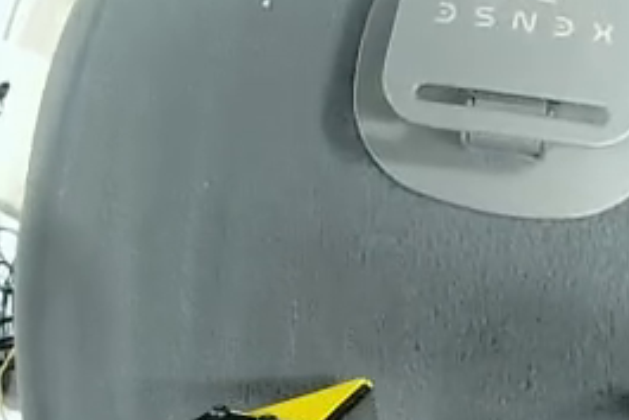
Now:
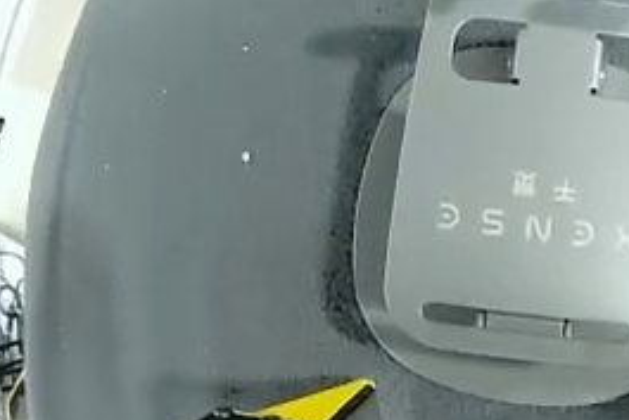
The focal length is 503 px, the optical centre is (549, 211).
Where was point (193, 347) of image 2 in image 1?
[188, 179]
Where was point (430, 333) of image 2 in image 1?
[421, 112]
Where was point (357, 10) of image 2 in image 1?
out of view
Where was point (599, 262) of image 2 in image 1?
[578, 50]
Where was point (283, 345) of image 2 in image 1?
[278, 164]
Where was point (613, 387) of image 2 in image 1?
[596, 199]
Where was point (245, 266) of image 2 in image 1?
[251, 94]
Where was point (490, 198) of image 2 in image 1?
out of view
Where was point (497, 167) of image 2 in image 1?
out of view
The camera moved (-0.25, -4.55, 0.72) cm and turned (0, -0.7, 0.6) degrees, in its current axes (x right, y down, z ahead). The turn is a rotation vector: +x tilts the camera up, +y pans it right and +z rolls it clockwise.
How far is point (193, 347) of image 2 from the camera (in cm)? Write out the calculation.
In image 1: (188, 179)
Lens distortion: too large to triangulate
Estimated depth ≈ 10.9 cm
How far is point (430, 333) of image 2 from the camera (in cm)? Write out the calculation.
In image 1: (421, 112)
Lens distortion: small
Corrected for the turn = (421, 112) rotated by (0, 0.7, -0.6) degrees = (426, 114)
Parallax in y = 114 - 333 = -219 px
Pixels from centre = 114 - 211 = -97 px
Depth = (focal length * move down - pixels from centre * move ahead) / parallax = (503 * (-4.55) - (-97) * 0.72) / (-219) = (-2288.65 - (-69.84)) / (-219) = -2218.81 / (-219) = 10.1 cm
